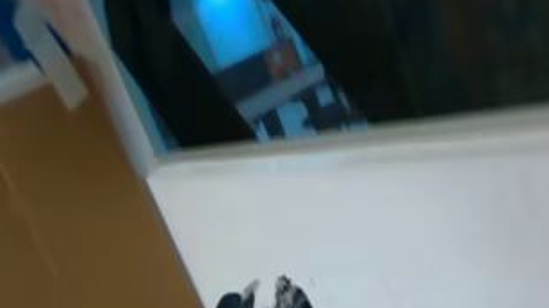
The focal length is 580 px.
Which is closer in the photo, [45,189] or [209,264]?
[45,189]

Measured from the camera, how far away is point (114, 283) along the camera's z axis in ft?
3.47

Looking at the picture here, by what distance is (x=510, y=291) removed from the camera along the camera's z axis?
63.9 cm

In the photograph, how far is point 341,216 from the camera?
30.55 inches

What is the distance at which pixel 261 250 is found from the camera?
3.099 feet

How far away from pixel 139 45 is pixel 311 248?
0.51 m

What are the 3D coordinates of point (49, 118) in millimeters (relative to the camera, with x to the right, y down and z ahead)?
(-397, -63, 999)

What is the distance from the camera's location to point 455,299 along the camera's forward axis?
69.9cm

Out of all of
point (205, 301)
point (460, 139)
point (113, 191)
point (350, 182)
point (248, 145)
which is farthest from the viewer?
point (205, 301)

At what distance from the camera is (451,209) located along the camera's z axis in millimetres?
649

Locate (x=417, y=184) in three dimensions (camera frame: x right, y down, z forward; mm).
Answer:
(162, 34, 666)

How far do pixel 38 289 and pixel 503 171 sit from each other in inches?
29.87

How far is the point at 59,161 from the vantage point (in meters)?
1.01

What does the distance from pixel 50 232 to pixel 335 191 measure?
522 mm

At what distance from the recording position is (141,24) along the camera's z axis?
1037 millimetres

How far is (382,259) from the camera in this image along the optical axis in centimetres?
75.8

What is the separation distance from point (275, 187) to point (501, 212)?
1.107 ft

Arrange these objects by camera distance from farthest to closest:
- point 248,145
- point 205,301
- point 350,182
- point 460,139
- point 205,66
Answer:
point 205,301, point 205,66, point 248,145, point 350,182, point 460,139

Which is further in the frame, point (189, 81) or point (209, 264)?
point (209, 264)

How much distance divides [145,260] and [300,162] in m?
0.47

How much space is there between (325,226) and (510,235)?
265 millimetres

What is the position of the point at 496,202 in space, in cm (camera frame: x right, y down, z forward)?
(22.8, 4.9, 60.6)
